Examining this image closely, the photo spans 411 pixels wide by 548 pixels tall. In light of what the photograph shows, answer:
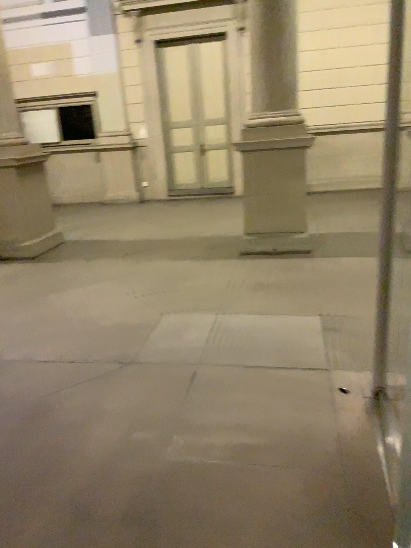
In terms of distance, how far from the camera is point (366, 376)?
109 inches

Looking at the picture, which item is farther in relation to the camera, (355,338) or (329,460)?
(355,338)

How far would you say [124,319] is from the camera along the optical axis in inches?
154

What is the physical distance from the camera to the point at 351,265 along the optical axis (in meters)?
4.65

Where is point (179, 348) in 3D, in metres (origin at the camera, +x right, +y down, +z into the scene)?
(-0.18, 0.59, 3.30)

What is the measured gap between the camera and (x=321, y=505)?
1873mm

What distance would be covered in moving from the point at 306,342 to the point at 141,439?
1.43 meters

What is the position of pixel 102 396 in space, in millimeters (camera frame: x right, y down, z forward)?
(-620, 780, 2766)

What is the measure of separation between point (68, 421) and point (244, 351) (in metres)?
1.26

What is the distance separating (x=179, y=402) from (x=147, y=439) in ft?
1.15

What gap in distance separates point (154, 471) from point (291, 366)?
1.19 m

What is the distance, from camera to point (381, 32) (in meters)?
2.79

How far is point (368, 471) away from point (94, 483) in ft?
4.05

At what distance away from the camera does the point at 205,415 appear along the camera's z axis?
8.25 ft

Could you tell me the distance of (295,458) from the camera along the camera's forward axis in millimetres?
2137

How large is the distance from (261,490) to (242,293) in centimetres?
242

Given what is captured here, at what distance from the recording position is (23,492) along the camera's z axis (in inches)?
81.1

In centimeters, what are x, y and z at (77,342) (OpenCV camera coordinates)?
(-99, 58, 352)

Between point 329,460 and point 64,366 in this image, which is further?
point 64,366

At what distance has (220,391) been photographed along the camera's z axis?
2729mm
